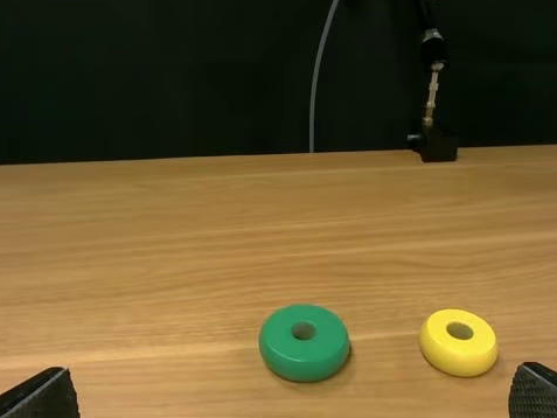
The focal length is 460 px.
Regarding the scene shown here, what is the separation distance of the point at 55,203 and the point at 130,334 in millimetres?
241

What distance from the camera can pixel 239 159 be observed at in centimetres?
59.9

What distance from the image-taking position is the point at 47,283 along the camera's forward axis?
14.46 inches

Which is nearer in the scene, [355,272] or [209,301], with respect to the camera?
[209,301]

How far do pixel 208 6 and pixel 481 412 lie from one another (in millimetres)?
562

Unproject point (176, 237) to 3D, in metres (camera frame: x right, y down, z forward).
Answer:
(-0.095, 0.027, 0.430)

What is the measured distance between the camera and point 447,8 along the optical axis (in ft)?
2.12

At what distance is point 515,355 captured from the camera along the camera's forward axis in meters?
0.29

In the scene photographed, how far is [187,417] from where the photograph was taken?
0.25 metres

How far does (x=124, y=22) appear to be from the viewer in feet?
2.00

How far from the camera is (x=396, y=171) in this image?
56.6 cm

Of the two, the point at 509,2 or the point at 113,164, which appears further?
the point at 509,2

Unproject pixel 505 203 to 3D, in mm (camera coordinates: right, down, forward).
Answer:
(245, -6, 488)

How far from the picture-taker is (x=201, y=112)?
26.38 inches

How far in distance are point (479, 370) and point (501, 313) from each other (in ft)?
0.25

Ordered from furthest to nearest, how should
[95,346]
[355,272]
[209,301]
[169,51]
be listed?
[169,51]
[355,272]
[209,301]
[95,346]

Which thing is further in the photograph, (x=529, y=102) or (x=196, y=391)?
(x=529, y=102)

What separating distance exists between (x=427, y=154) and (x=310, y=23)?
0.24 meters

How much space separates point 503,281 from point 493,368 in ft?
0.34

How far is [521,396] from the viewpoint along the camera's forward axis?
76mm

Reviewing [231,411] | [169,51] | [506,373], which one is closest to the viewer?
[231,411]

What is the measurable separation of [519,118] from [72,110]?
0.68 meters

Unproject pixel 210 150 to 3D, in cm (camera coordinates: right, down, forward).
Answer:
(-10.2, -8.9, 69.7)
